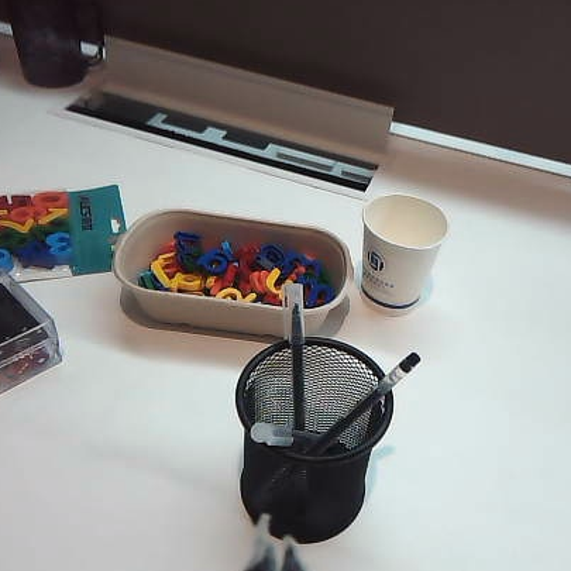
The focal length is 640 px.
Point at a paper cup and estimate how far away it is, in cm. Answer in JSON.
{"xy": [405, 229], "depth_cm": 55.2}
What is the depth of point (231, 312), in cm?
49.5
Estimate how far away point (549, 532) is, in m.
0.428
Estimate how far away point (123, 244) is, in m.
0.519
